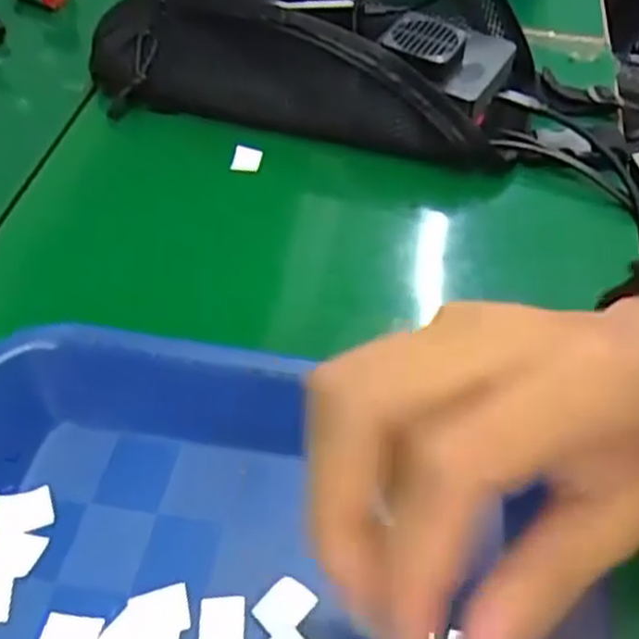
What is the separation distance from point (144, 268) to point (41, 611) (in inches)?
10.77

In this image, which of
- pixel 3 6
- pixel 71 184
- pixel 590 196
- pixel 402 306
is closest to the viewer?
pixel 402 306

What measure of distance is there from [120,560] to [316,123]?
0.885ft

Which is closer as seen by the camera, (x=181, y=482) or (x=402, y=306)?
(x=181, y=482)

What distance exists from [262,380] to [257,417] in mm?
17

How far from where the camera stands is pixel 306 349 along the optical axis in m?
0.543

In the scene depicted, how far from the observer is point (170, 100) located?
464mm

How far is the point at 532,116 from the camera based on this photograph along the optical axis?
0.441 m

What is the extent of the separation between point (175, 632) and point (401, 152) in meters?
0.287

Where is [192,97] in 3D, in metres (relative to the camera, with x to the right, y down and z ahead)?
(-0.079, -0.138, 0.460)

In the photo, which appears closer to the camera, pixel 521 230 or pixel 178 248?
pixel 521 230

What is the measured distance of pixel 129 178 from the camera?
18.97 inches

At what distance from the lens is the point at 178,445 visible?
321 millimetres

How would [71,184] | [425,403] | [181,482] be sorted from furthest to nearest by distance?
1. [71,184]
2. [181,482]
3. [425,403]

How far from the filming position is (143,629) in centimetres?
27.5

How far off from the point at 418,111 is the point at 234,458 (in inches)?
8.87

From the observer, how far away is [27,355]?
0.311m

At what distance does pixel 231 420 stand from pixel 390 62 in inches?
8.83

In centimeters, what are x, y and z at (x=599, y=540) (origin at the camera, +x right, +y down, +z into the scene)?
(6.6, 5.2, 17.3)

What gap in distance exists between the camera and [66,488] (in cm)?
31.1

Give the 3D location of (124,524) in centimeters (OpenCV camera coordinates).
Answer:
(-7.5, 7.9, 30.1)

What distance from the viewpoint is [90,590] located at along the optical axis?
0.285 metres
